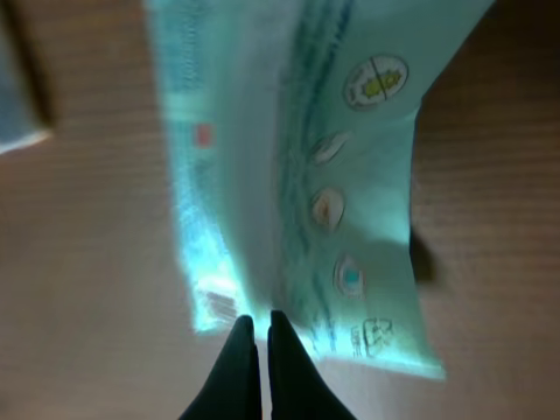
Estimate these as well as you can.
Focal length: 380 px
- Farther one, the surface at (366, 135) or the surface at (208, 327)?
= surface at (208, 327)
- Is the camera more than 30 centimeters away from the surface at (90, 258)?
= No.
- What's the as-the-crow-flies distance from the surface at (200, 217) to the surface at (208, 327), in cm? A rough figure will do. Number only.
= 5
- Tell me if the surface at (277, 369) is nearer to the camera than 4.8 centimeters.
= No.
- How long would a straight line from the surface at (90, 258) to the surface at (277, 369) be, in cm? A rough figure will do. Number only.
= 10
